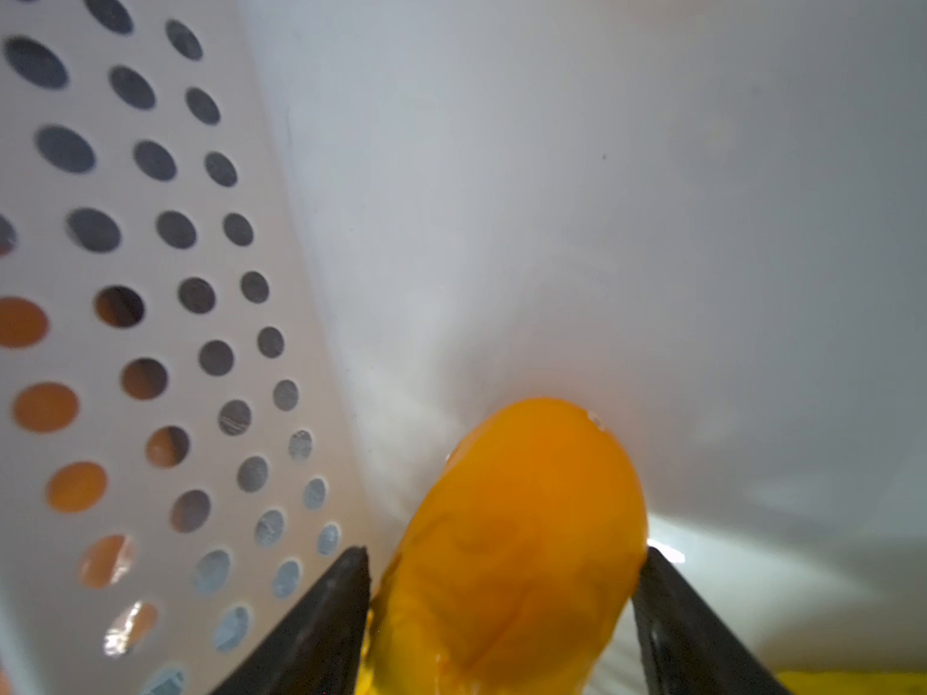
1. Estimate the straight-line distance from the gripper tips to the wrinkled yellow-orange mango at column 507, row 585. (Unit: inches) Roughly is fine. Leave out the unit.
1
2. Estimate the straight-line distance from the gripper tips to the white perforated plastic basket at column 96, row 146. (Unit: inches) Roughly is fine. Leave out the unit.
5
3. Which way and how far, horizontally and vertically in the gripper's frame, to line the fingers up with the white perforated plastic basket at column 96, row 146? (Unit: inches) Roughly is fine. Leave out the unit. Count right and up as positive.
[-3, 3]
